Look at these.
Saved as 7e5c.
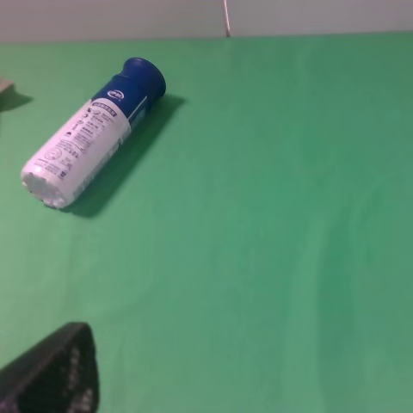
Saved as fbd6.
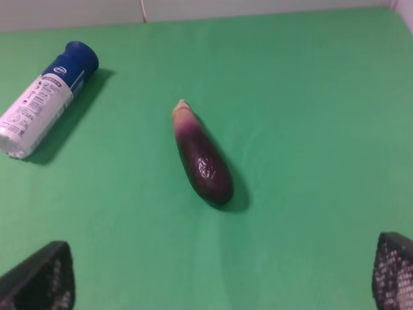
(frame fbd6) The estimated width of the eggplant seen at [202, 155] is 1.6 inches.
